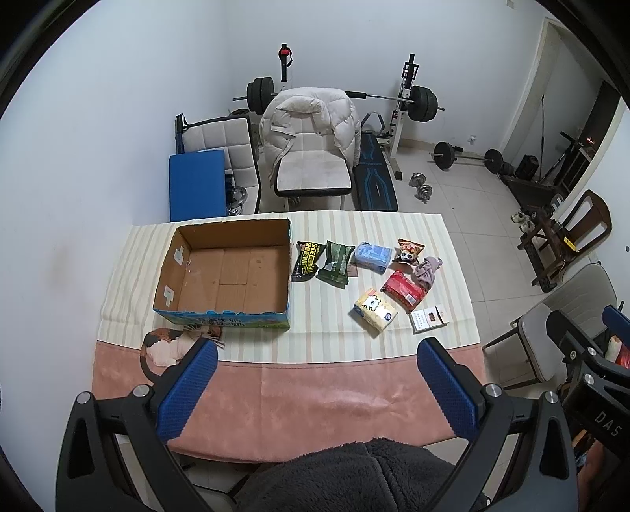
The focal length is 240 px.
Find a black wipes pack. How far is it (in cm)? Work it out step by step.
Position in the image: (306, 261)
Edges: (304, 281), (312, 242)
Size in the image = √((312 − 304)² + (281 − 242)²) = 40 px
Real size ≈ 11.3 cm
Distance = focal length × real size / size in the image = 240 × 11.3 / 40 = 67.8 cm
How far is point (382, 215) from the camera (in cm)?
78.1
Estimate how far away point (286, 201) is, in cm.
141.9
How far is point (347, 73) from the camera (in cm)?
162.3
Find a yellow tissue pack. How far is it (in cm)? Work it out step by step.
Position in the image: (375, 311)
Edges: (361, 295), (389, 323)
Size in the image = √((389 − 361)² + (323 − 295)²) = 40 px
Real size ≈ 9.8 cm
Distance = focal length × real size / size in the image = 240 × 9.8 / 40 = 58.8 cm
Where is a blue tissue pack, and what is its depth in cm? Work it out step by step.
Position in the image: (372, 256)
Edges: (354, 250), (390, 262)
Size in the image = √((390 − 354)² + (262 − 250)²) = 38 px
Real size ≈ 10.6 cm
Distance = focal length × real size / size in the image = 240 × 10.6 / 38 = 66.9 cm
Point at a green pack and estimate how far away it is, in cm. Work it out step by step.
Position in the image: (334, 262)
Edges: (330, 285), (342, 244)
Size in the image = √((342 − 330)² + (285 − 244)²) = 43 px
Real size ≈ 11.9 cm
Distance = focal length × real size / size in the image = 240 × 11.9 / 43 = 66.4 cm
